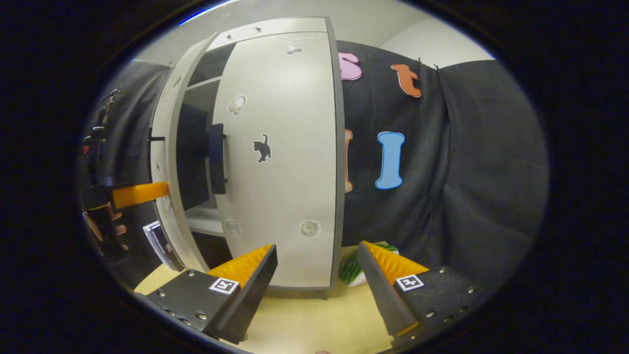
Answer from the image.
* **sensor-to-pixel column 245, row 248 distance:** 30.5 cm.
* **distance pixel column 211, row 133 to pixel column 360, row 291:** 68.5 cm.
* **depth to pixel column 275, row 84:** 24.0 cm.
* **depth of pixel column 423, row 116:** 58.5 cm.
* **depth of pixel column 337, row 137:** 26.5 cm.
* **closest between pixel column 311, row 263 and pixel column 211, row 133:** Pixel column 211, row 133.
